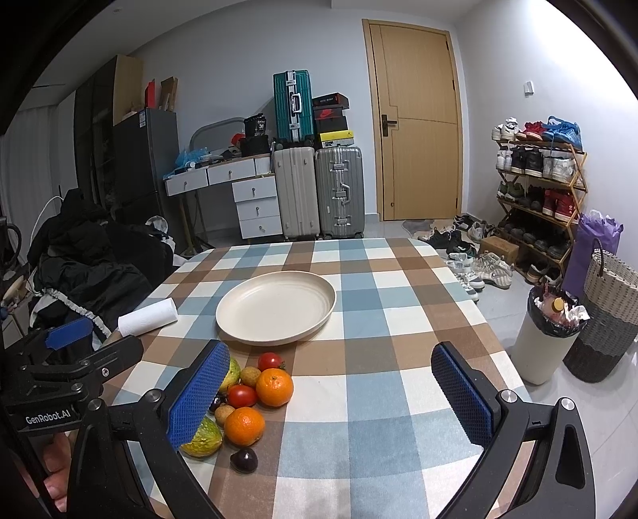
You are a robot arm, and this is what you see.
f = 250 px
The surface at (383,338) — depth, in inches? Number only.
12.7

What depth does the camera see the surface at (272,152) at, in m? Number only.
1.623

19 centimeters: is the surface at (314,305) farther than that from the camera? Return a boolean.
true

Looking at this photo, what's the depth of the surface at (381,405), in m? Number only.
0.230

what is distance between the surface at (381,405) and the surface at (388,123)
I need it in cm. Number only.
231.3

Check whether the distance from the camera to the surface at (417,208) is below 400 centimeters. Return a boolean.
true

